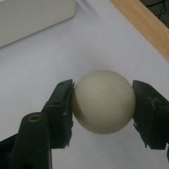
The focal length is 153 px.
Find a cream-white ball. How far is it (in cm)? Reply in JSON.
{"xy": [102, 101], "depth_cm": 8.2}
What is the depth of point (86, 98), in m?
0.085
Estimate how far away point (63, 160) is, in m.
0.230
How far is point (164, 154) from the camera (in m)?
0.252
